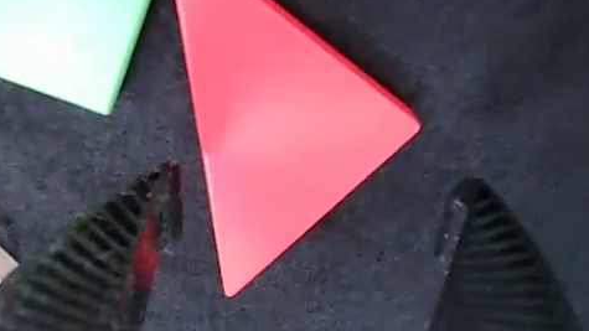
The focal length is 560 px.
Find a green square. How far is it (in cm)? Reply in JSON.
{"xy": [51, 1], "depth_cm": 11.4}
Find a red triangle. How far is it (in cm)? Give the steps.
Location: (275, 125)
Opposite edges: (194, 111), (376, 81)
Size in pixels = √((376 − 194)² + (111 − 81)²) = 184 px
Actual size ≈ 4.2 cm
Distance from the camera = focal length × actual size ÷ size in pixels = 560 × 4.2 ÷ 184 = 12.8 cm
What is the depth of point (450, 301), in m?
0.087
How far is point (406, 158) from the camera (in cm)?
14.2
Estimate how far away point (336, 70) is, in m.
0.123
